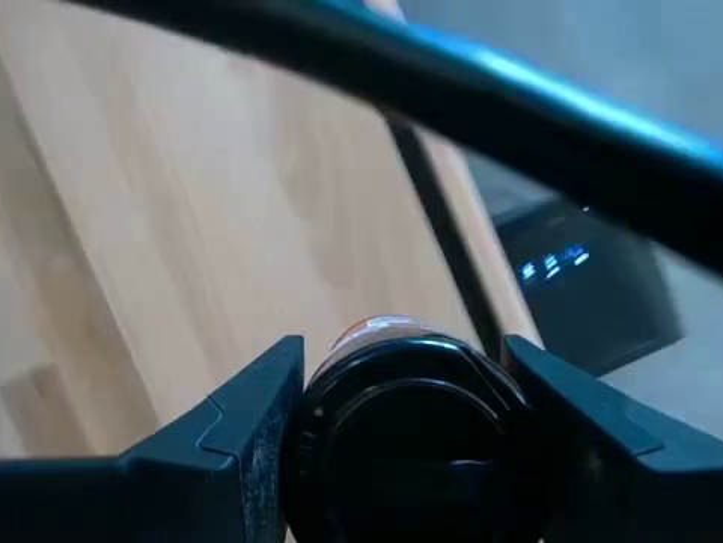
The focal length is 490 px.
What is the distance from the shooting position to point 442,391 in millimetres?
77

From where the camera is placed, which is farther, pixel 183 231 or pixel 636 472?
pixel 183 231

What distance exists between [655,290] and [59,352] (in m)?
0.656

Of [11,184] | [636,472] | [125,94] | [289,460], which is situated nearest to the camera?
[636,472]

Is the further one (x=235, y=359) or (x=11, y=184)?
(x=11, y=184)

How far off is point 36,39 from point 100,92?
0.049 metres

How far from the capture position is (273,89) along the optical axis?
0.285 m

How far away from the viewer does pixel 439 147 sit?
1.035 feet

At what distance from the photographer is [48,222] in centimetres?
33.2

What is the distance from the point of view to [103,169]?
0.939 feet

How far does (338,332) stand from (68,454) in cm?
21.8

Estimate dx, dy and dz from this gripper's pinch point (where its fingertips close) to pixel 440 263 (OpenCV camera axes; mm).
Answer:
(37, -24, 179)

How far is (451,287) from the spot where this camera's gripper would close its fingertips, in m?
0.184

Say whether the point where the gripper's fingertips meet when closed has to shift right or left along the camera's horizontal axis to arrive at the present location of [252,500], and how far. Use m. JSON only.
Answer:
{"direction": "left", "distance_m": 0.024}

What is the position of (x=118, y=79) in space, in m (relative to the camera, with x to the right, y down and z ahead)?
(-0.144, -0.114, 0.285)

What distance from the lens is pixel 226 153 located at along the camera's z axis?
0.940 feet

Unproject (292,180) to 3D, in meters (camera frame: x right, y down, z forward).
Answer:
(-0.040, -0.054, 0.287)

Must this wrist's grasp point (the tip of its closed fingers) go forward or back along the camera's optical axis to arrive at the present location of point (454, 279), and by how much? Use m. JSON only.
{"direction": "forward", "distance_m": 0.182}

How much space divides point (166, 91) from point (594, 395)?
0.288 metres

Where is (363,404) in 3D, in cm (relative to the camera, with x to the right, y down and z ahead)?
(0.0, 2.1, 7.7)

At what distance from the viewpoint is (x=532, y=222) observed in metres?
0.622

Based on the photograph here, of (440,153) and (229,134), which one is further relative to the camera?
(440,153)

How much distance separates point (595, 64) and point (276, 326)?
3.722 feet

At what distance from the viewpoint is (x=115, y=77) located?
285 millimetres

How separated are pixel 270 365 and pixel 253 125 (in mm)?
229

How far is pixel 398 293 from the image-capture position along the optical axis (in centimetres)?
28.8

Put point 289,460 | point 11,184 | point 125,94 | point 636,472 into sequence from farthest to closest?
1. point 11,184
2. point 125,94
3. point 289,460
4. point 636,472
